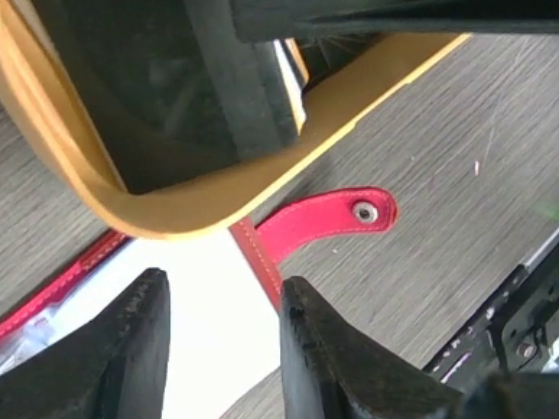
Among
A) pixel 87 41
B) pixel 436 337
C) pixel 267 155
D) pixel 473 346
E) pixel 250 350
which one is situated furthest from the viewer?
pixel 473 346

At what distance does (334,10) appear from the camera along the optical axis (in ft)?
0.43

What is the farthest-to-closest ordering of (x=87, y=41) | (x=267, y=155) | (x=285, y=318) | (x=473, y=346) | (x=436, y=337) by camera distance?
1. (x=473, y=346)
2. (x=436, y=337)
3. (x=267, y=155)
4. (x=87, y=41)
5. (x=285, y=318)

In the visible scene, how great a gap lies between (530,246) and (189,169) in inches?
11.42

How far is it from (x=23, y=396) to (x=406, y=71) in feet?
0.52

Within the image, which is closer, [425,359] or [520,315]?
[425,359]

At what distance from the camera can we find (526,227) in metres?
0.38

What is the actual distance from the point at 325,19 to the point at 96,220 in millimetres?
104

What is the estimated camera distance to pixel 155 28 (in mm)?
152

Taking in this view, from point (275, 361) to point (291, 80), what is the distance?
137 millimetres

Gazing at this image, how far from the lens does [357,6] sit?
13.1 cm

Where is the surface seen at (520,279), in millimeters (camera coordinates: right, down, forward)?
(150, 44, 403)

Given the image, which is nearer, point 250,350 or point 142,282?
point 142,282

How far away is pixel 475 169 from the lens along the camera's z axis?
1.074ft

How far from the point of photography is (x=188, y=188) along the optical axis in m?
0.17

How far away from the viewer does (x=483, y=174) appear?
13.10 inches

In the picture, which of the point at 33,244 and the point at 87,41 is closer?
the point at 87,41

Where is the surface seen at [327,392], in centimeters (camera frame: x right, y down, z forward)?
(0.6, 2.2, 7.6)

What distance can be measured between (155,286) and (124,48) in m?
0.06

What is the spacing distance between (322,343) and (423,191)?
0.724ft

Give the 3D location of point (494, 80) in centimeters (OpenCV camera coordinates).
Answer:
(10.3, -6.3, 30.9)

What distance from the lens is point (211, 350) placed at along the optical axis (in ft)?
0.78

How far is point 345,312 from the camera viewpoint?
301mm
